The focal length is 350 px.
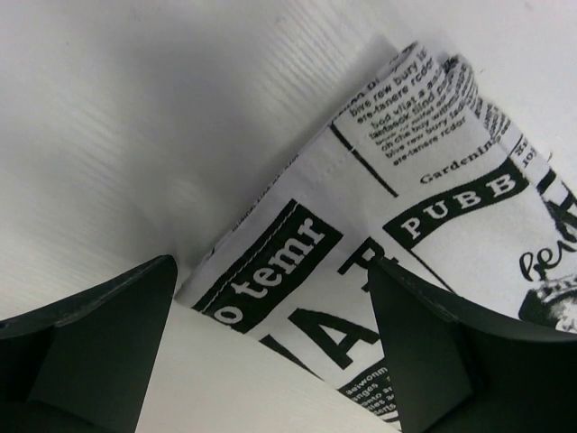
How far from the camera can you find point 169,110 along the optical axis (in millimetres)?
124

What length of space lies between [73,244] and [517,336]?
0.497 feet

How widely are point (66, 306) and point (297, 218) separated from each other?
0.088 metres

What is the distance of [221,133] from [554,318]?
20.6cm

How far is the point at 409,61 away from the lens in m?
0.125

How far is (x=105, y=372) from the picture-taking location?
9.1 cm

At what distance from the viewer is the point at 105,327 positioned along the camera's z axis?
0.092 metres

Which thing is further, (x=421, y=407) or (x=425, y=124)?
(x=425, y=124)

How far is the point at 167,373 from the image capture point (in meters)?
0.180

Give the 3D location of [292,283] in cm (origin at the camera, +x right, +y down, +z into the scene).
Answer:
(0.4, 2.8, 16.3)

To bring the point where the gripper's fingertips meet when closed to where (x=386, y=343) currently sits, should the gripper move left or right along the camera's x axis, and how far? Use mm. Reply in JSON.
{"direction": "right", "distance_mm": 41}

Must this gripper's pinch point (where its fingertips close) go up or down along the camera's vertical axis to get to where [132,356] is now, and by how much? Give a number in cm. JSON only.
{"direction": "down", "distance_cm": 2.5}

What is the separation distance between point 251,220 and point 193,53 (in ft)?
0.213

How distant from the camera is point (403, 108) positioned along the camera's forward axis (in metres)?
0.131

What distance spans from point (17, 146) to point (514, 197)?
19.9cm

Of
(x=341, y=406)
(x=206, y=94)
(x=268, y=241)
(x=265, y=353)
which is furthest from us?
(x=341, y=406)

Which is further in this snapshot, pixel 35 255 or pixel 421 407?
pixel 35 255

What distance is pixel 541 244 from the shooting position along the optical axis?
0.556ft

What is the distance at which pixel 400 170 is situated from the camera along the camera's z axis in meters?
0.143

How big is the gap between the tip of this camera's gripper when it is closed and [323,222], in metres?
0.028

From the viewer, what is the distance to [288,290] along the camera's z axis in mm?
164

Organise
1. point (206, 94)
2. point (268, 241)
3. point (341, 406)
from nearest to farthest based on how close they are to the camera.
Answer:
point (206, 94) → point (268, 241) → point (341, 406)

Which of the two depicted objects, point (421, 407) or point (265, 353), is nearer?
point (421, 407)

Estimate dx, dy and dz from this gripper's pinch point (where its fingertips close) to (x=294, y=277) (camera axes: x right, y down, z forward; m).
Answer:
(0.010, 0.008, 0.012)

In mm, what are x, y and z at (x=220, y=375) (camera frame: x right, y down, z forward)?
(-34, 81, 185)

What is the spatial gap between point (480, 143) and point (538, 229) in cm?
6.0

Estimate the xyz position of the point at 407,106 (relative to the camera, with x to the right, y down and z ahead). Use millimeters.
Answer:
(46, -43, 132)
